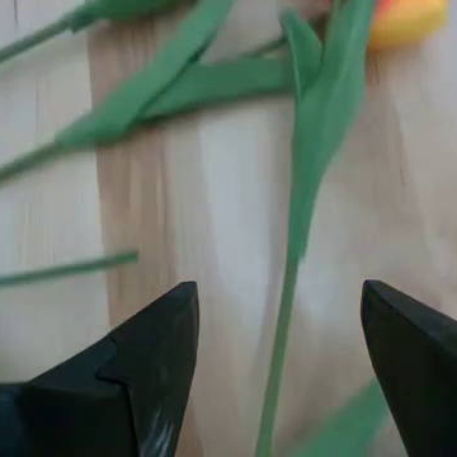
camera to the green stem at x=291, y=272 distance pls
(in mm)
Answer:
157 mm
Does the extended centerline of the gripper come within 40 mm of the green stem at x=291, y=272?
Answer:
Yes
